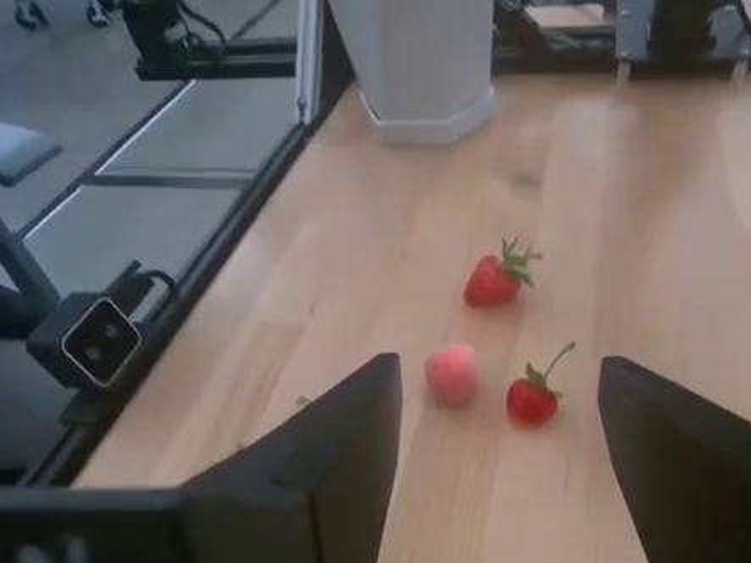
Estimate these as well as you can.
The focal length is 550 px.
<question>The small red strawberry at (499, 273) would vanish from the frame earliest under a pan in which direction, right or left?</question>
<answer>left</answer>
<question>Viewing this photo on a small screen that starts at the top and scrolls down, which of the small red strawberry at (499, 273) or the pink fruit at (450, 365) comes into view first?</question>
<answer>the small red strawberry</answer>
